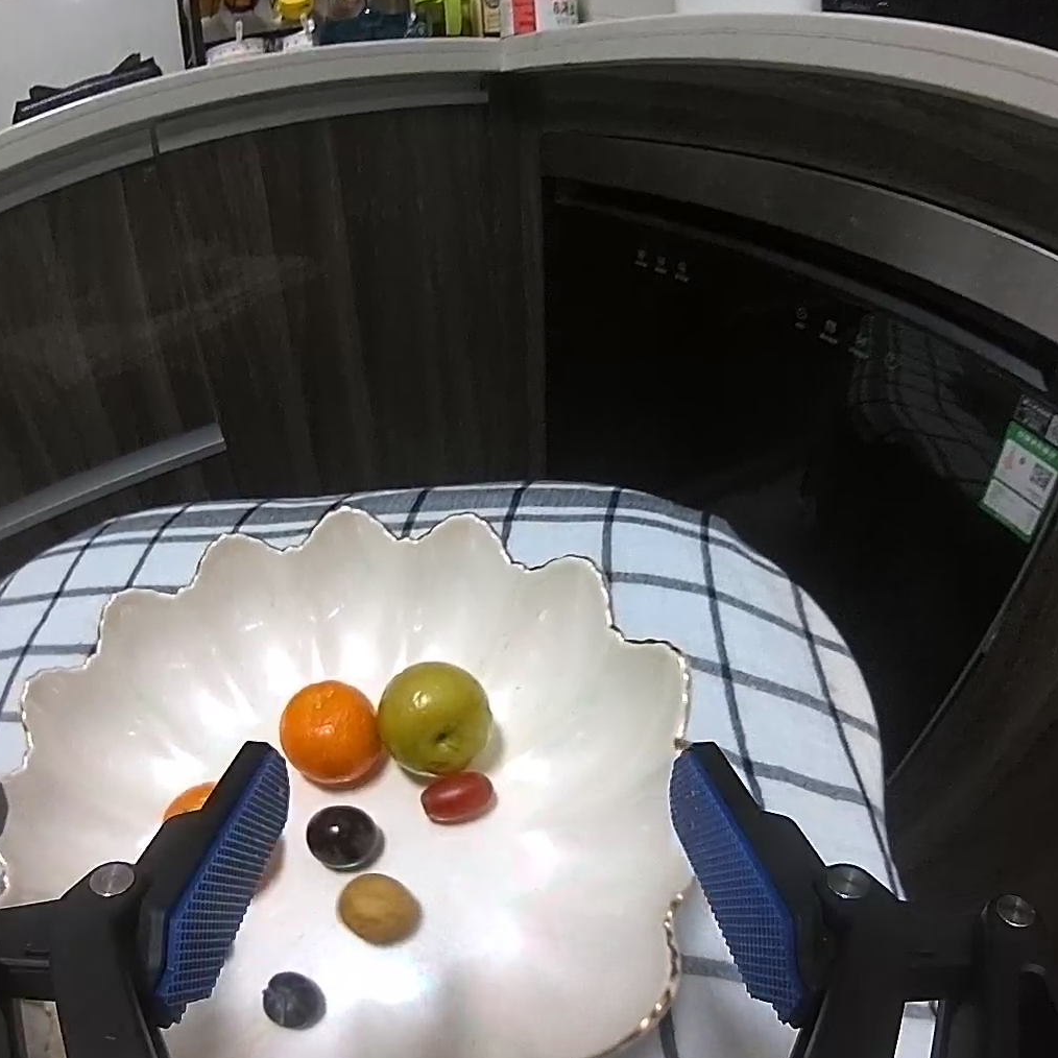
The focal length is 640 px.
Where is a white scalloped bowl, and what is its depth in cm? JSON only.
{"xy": [542, 959], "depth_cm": 19.8}
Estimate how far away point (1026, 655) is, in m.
0.32
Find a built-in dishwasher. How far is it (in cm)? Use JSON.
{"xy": [855, 370], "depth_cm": 38.6}
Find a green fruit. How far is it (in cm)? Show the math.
Position in the image: (431, 714)
Endpoints: (426, 661), (442, 773)
Apparent span = √((442 - 426)² + (773 - 661)²) = 113 px
True span ≈ 4.6 cm
Depth = focal length · true span / apparent span = 640 · 4.6 / 113 = 26.1 cm
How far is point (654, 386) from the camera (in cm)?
60.8
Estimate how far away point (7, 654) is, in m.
0.34
